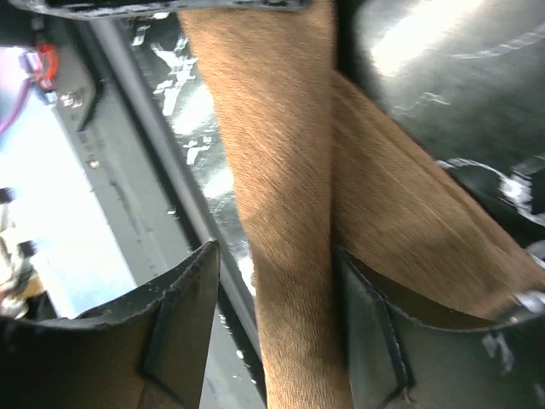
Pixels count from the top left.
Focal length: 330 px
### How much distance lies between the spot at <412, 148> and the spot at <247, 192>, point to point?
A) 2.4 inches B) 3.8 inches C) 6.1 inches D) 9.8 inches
A

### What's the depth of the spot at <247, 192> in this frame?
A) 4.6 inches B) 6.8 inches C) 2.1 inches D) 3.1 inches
A

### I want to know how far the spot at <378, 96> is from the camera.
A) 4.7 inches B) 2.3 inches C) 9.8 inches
A

